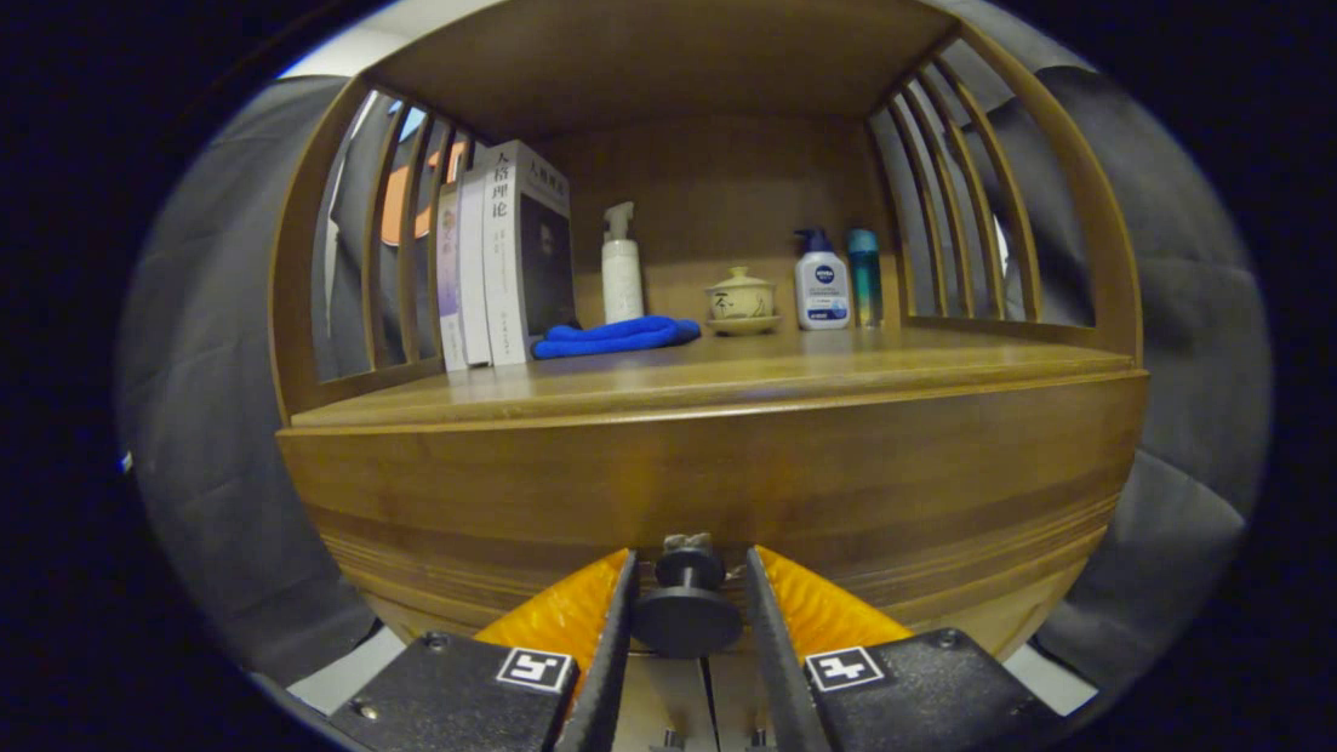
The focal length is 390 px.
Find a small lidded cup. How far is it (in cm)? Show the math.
Pixel: (741, 296)
Edge pixels: (708, 301), (773, 301)
Apparent size = 773 - 708 = 65 px
Real size ≈ 7.0 cm
Distance from the camera = focal length × real size / apparent size = 390 × 7.0 / 65 = 42.0 cm
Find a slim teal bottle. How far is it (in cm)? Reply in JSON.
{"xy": [864, 277], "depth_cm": 42.7}
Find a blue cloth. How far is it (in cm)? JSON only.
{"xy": [616, 336], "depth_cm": 34.4}
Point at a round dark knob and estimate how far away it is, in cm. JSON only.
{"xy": [686, 614], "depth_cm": 10.8}
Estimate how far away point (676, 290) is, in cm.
46.4
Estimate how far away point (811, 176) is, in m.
0.414
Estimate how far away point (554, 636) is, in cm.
8.2
